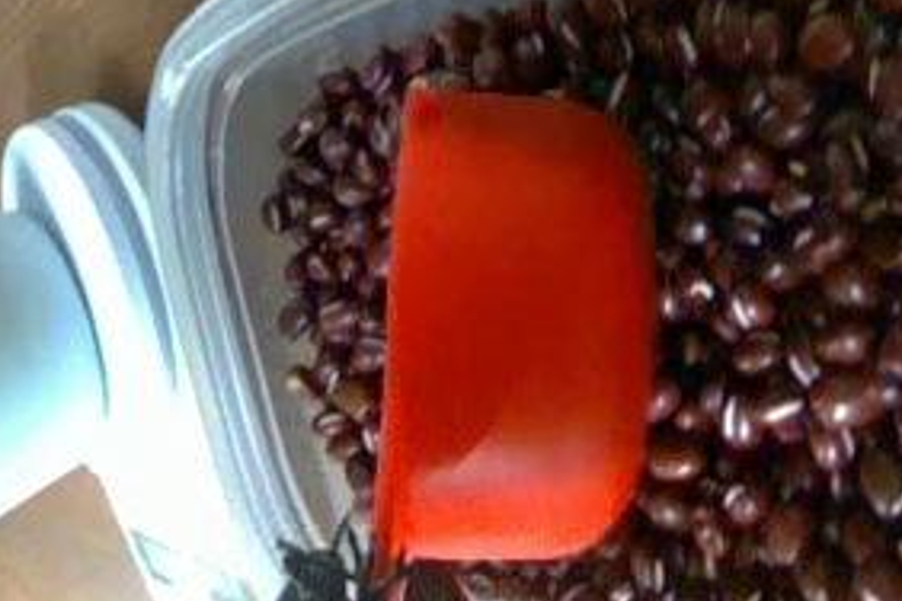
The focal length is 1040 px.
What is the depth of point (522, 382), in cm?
10.8
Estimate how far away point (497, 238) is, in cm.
11.1
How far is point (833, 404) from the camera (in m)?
0.116
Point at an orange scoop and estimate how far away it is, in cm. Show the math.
Location: (522, 257)
Opposite edges: (505, 559), (535, 99)
Span in the image = √((535 − 505)² + (559 − 99)²) = 461 px
True span ≈ 5.3 cm
Depth = focal length × true span ÷ span in the image = 1040 × 5.3 ÷ 461 = 12.0 cm
